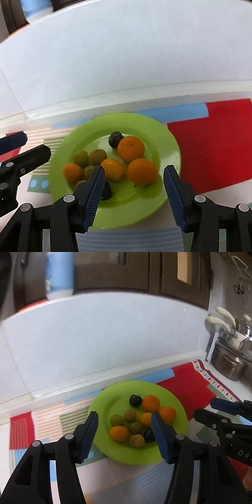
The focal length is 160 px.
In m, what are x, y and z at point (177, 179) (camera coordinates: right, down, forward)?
(0.033, 0.036, 0.093)

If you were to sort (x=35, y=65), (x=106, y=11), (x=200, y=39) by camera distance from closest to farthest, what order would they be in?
(x=106, y=11)
(x=200, y=39)
(x=35, y=65)

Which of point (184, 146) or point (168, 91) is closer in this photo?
point (184, 146)

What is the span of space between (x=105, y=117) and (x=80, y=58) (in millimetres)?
128

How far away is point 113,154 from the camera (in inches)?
10.29

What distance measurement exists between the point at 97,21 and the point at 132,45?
75 mm

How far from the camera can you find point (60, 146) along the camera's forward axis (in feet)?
0.913

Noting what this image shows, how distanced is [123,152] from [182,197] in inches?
6.12

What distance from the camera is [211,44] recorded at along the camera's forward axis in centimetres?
22.6

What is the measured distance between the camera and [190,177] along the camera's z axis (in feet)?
0.677

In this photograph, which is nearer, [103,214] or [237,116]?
[103,214]

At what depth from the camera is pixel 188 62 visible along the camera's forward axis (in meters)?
0.257

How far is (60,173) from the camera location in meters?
0.237

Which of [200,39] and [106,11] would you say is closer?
[106,11]

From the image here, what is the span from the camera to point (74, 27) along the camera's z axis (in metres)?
0.215

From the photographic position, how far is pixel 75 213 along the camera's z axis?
7.1 cm

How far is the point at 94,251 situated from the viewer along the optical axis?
15.0 centimetres

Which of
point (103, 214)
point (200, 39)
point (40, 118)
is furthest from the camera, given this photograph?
point (40, 118)

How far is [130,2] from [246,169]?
1.068 feet

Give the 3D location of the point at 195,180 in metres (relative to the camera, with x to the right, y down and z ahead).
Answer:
(0.102, 0.080, 0.201)

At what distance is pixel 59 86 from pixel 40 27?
0.132m

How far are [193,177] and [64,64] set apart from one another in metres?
0.297

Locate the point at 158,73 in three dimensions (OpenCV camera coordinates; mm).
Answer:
(61, -99, 277)
